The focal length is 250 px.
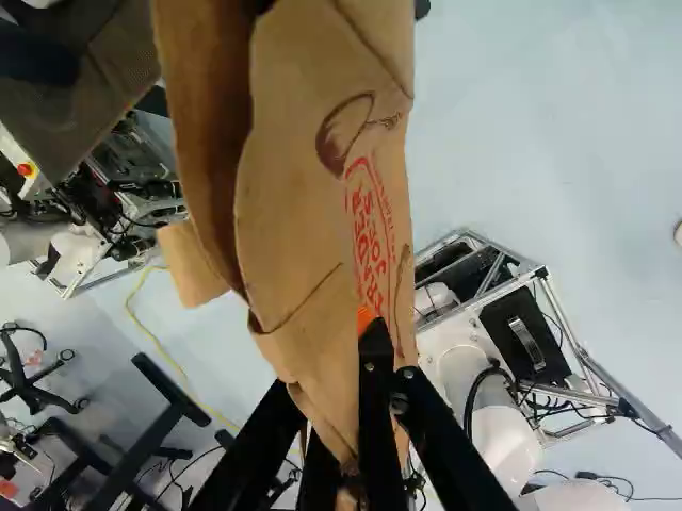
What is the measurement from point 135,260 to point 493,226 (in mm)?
1631

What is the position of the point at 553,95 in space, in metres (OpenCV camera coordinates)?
(0.772, -0.646, 0.937)

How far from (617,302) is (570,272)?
11.75 inches

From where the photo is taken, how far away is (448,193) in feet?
3.511

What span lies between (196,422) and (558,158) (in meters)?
2.310

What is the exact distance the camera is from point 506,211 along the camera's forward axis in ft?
3.538

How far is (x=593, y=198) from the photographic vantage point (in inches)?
40.90

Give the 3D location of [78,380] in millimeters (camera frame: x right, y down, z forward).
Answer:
(-1724, 733, 1553)

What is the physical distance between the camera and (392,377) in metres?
0.127

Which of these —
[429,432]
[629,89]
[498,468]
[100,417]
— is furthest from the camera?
[100,417]

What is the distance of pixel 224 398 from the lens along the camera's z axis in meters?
1.513

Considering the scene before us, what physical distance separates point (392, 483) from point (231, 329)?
1452mm

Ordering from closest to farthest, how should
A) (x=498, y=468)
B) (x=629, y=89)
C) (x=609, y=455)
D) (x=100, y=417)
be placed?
(x=498, y=468), (x=629, y=89), (x=609, y=455), (x=100, y=417)

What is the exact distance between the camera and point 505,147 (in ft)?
3.293

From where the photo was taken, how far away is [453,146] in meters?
1.014

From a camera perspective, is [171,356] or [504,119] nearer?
[504,119]

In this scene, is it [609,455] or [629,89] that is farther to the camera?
[609,455]

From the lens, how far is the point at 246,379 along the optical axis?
145.5cm

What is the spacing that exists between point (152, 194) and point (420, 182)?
3.265 feet

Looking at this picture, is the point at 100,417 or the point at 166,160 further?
the point at 100,417

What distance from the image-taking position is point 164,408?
1573 mm

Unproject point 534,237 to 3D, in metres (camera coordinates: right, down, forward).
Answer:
(0.809, -0.121, 1.104)

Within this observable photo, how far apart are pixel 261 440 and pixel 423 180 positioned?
1.109 metres
